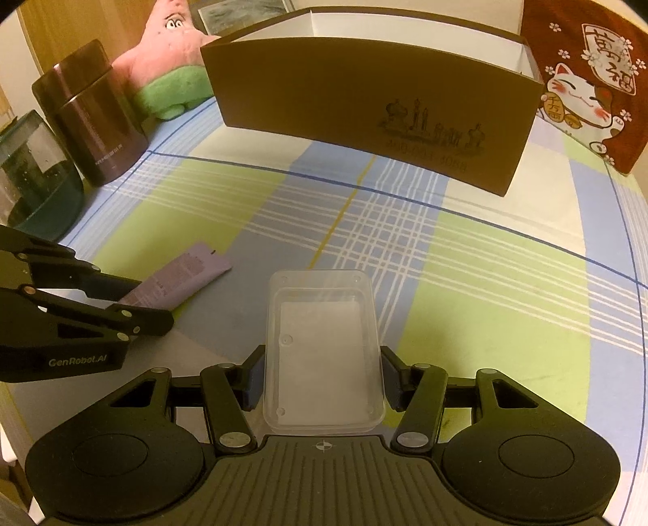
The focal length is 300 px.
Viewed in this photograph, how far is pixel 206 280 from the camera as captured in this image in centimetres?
20.8

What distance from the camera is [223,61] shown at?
0.821 ft

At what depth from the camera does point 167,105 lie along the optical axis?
0.359 meters

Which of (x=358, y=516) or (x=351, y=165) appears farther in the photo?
(x=351, y=165)

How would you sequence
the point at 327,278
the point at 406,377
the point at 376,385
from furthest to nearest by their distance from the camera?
the point at 327,278
the point at 376,385
the point at 406,377

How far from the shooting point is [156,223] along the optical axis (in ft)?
0.855

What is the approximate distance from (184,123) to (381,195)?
0.326 meters

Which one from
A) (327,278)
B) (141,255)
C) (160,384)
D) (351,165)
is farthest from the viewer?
(351,165)

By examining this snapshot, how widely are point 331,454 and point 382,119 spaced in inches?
10.24

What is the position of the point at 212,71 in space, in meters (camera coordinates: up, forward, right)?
(0.238, 0.269, -0.126)

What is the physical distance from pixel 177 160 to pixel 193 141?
0.041m

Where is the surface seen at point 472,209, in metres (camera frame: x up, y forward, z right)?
(0.060, 0.230, 0.127)

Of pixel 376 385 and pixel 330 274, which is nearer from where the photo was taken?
pixel 376 385

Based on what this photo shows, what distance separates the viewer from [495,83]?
0.510 feet

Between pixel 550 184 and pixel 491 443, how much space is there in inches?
12.13

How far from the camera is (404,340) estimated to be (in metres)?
0.178

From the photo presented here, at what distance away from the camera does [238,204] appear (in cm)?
26.0

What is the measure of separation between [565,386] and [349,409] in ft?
0.500

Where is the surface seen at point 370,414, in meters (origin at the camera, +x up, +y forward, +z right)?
(-0.057, 0.119, 0.020)

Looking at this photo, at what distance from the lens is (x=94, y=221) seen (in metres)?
0.281

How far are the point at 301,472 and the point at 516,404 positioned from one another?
0.207ft

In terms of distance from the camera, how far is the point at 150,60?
11.50 inches

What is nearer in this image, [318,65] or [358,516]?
[358,516]
